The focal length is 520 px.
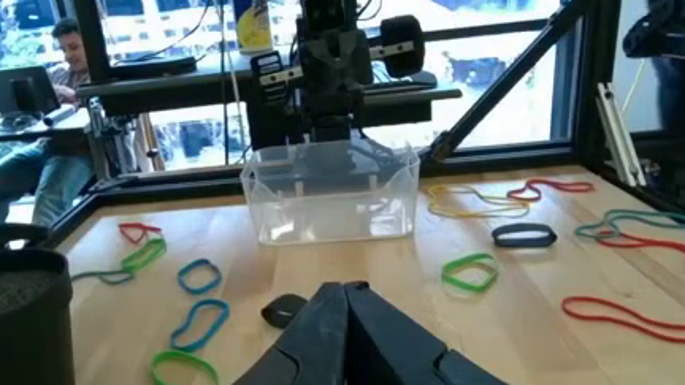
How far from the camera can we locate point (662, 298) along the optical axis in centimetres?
42.5

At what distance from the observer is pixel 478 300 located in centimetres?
43.9

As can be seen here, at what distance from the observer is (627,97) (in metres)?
0.745

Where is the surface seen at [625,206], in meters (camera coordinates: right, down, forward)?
(0.317, 0.017, 0.605)

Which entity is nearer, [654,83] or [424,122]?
[654,83]

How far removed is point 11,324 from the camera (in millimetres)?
280

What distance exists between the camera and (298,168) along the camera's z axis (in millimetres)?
658

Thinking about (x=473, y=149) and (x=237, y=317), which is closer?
(x=237, y=317)

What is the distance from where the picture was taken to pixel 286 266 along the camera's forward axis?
51.9 cm

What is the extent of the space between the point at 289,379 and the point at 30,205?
3087 millimetres

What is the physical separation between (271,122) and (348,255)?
577 mm

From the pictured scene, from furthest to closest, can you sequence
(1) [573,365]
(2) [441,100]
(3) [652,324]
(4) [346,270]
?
1. (2) [441,100]
2. (4) [346,270]
3. (3) [652,324]
4. (1) [573,365]

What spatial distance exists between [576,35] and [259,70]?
1.422 feet

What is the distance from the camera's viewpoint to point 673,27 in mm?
698

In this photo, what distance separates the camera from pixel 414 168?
55.1cm

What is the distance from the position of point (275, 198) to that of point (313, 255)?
0.248 ft

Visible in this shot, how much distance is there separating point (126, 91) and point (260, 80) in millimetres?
585

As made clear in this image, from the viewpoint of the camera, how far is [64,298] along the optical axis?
1.054 ft

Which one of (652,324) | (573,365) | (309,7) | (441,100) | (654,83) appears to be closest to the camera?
(573,365)

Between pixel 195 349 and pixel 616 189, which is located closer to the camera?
pixel 195 349

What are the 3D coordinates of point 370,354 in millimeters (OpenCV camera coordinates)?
(4, 25, 80)

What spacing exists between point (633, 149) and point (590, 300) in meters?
0.338

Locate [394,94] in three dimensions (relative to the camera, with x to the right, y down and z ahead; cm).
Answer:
(9.9, -19.4, 104.4)
